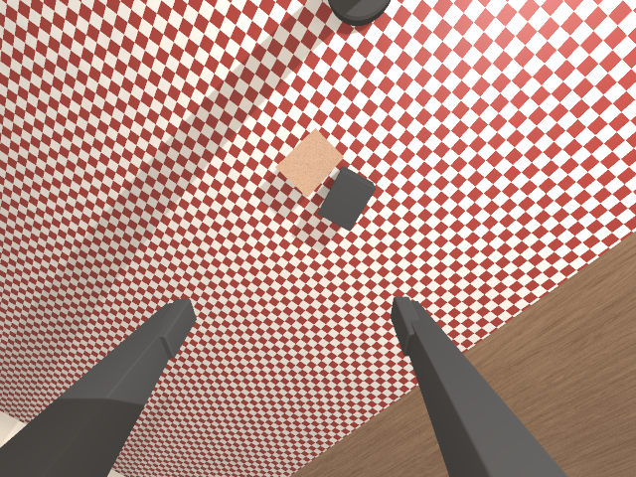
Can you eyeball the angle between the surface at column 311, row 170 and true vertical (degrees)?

Around 51°.

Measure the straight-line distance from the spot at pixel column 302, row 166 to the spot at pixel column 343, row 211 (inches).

Around 3.6 inches.

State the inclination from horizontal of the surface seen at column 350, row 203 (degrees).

Around 0°.

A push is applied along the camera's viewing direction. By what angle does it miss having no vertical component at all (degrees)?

Around 68°.

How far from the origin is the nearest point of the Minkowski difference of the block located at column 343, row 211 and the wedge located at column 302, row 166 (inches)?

Around 0.3 inches.

